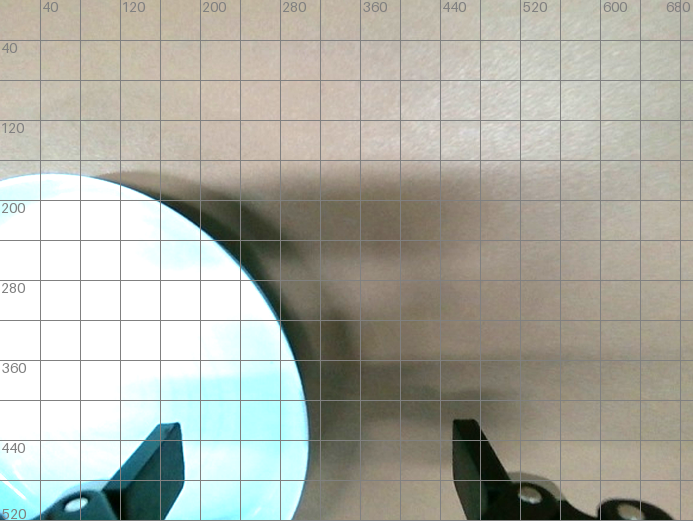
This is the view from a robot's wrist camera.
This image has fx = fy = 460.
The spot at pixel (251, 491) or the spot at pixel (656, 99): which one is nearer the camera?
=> The spot at pixel (656, 99) is closest.
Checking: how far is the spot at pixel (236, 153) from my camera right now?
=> The depth is 17.1 cm.
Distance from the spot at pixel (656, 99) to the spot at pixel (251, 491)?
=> 21.2 cm
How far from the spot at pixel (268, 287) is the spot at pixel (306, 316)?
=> ~1.9 cm
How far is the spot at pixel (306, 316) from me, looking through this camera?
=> 18.1 cm.
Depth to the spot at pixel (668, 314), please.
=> Depth: 15.6 cm.
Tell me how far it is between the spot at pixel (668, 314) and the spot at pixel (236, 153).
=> About 16.3 cm, straight-line.
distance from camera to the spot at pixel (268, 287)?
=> I'd say 18.1 cm.
